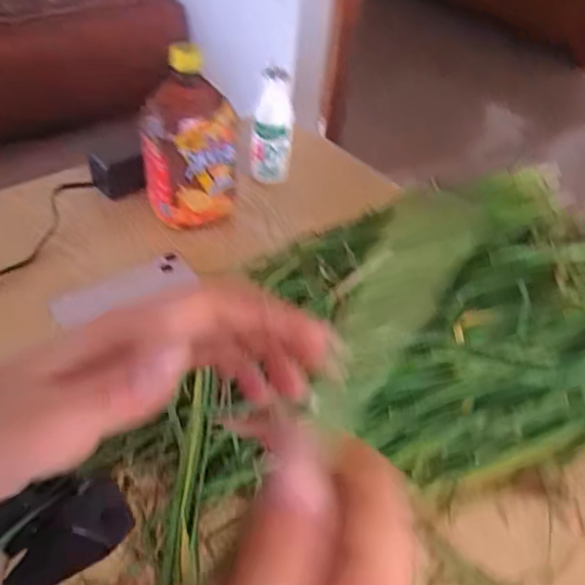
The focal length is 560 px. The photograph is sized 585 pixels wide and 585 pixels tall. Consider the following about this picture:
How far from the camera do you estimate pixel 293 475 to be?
0.153 meters

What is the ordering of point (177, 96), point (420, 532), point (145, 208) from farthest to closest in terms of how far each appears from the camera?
point (145, 208) → point (177, 96) → point (420, 532)

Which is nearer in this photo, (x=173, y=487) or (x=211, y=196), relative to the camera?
(x=173, y=487)

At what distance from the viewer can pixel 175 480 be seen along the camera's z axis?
44.5cm

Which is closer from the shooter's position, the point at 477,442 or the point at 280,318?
the point at 280,318

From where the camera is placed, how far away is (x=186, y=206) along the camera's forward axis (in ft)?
2.170

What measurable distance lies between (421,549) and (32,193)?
60.3 centimetres

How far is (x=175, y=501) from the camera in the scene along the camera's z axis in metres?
0.433

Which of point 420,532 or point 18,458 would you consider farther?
point 420,532

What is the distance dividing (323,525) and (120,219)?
659 mm

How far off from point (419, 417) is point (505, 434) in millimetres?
77

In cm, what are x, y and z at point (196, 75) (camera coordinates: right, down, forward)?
(-10.3, -23.3, 60.5)

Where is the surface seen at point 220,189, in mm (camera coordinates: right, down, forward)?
(-84, -119, 651)

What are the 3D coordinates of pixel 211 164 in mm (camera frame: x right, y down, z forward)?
(-91, -145, 636)

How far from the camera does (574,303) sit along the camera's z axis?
48.1 cm

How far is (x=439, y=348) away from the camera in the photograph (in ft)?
1.481

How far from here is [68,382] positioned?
18.4cm

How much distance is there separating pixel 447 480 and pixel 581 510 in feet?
0.371

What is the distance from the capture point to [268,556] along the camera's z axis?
145 millimetres

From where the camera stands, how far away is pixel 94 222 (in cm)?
74.0

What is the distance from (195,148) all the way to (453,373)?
14.35 inches

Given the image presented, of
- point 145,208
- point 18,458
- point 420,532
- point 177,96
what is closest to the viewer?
point 18,458

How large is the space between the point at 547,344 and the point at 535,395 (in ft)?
0.159
